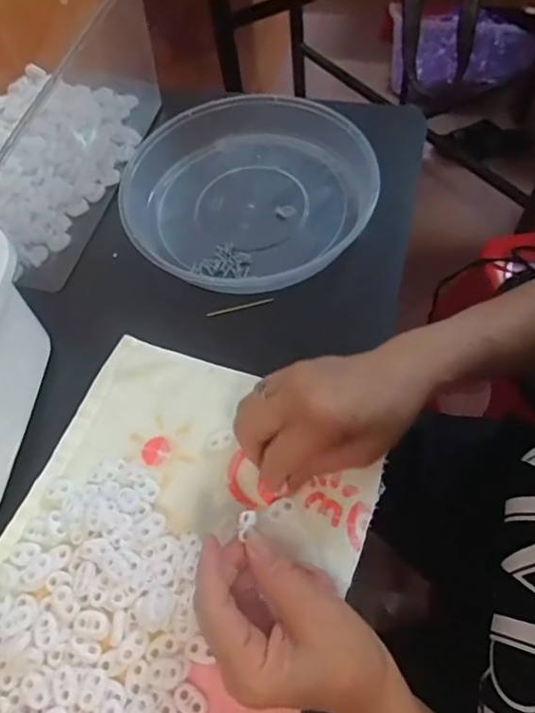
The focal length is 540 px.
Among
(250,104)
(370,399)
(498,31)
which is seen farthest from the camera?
(498,31)

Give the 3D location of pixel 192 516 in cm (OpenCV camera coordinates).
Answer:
(-5.4, 11.5, 38.7)

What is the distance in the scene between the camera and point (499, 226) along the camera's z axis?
1329mm

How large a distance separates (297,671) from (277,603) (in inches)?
1.36

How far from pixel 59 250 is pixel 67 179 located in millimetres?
84

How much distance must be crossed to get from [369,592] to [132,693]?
637 mm

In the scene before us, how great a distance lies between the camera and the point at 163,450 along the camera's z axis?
1.353 ft

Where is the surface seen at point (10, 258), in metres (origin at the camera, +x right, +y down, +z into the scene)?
(-0.178, -0.068, 0.374)

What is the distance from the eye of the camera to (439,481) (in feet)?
1.766

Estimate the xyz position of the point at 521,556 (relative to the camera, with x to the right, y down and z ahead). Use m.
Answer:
(0.156, 0.123, 0.331)

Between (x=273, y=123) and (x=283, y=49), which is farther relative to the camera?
(x=283, y=49)

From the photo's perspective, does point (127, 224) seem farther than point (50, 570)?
Yes

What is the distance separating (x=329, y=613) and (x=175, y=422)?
0.610 feet

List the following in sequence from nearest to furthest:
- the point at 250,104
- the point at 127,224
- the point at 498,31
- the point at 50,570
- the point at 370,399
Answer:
the point at 370,399 < the point at 50,570 < the point at 127,224 < the point at 250,104 < the point at 498,31

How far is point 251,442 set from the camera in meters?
0.366

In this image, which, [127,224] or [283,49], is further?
[283,49]

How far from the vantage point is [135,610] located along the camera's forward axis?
1.164ft

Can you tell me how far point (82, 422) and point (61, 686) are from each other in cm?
18.2

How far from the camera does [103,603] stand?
0.357 metres

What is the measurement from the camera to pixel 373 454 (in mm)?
346

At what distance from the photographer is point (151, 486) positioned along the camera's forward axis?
0.396m

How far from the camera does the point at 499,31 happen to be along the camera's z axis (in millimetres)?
1507

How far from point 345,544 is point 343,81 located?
5.058 ft
